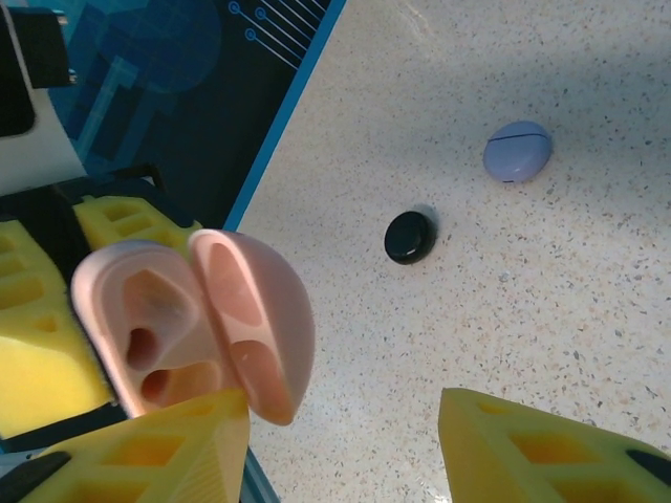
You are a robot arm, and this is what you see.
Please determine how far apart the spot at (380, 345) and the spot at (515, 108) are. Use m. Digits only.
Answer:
0.234
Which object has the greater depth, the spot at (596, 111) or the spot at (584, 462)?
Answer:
spot at (596, 111)
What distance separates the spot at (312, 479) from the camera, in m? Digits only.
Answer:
0.371
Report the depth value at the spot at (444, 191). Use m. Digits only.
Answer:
0.371
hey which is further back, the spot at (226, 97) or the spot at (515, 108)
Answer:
spot at (226, 97)
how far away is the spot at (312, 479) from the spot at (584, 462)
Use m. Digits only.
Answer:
0.360
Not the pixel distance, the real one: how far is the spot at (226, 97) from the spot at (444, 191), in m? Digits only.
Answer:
0.453
